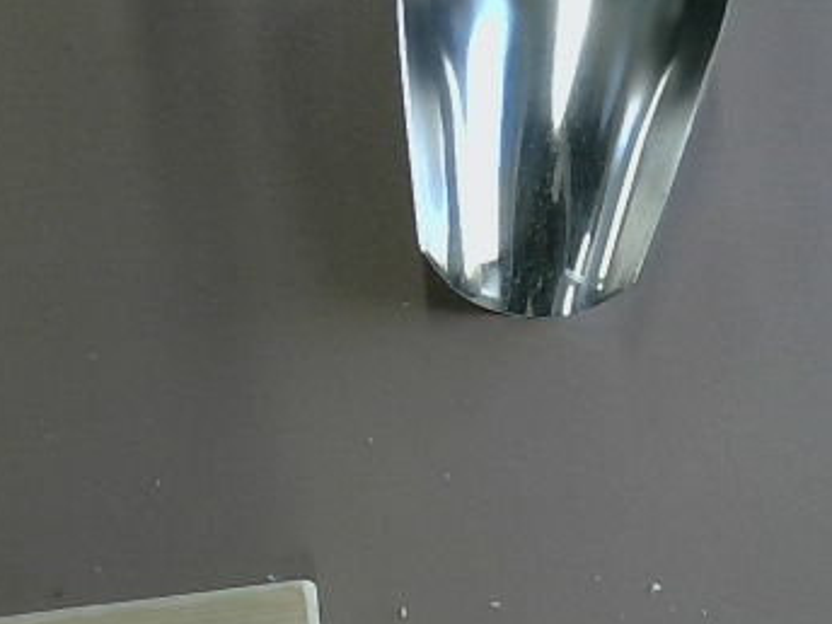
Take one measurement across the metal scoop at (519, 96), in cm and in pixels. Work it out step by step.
Real span: about 8.6 cm
Edge pixels: (405, 96), (697, 96)
Span in the image = 697 - 405 = 292 px
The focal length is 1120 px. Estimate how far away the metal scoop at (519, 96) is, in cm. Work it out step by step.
Distance from the camera = focal length * real span / span in the image = 1120 * 8.6 / 292 = 33.0 cm
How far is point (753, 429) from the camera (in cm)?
36.2
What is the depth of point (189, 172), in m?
0.352
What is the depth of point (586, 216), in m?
0.337
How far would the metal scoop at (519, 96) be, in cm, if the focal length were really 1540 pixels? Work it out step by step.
Distance from the camera = focal length * real span / span in the image = 1540 * 8.6 / 292 = 45.4 cm
